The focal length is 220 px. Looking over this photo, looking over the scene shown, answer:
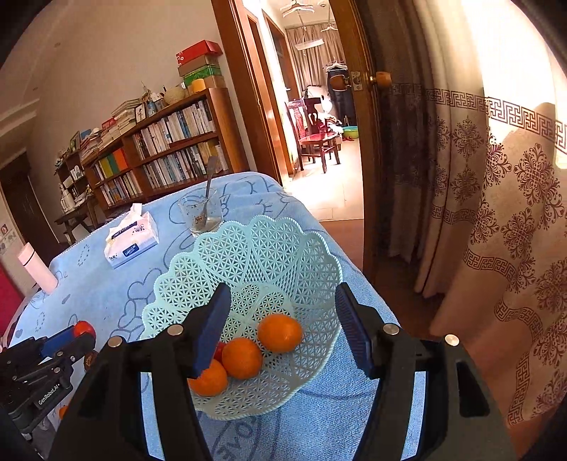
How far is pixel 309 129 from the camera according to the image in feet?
9.141

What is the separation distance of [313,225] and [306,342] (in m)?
0.170

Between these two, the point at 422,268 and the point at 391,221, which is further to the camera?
the point at 391,221

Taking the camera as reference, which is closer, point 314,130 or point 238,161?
point 238,161

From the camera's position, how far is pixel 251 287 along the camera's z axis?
25.3 centimetres

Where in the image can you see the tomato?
[84, 328]

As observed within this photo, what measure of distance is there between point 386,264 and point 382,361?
114.8 cm

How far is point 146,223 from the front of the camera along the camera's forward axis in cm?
38.9

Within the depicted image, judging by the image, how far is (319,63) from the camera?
12.121 feet

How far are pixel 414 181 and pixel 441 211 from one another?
241 millimetres

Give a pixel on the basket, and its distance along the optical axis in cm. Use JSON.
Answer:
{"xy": [283, 248], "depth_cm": 24.5}

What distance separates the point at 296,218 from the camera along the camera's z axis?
1.081ft

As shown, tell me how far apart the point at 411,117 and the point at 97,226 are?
102.18 inches

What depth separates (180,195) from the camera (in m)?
0.514

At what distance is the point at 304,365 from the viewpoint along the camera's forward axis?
14.5 centimetres

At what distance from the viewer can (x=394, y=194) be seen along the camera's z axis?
35.17 inches

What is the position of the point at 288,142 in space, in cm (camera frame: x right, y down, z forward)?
(9.8, -105.8, 242.8)

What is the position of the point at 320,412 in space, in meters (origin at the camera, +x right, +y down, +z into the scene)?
(0.032, 0.144, 0.129)

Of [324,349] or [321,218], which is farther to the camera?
[321,218]

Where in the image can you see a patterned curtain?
[495, 212]
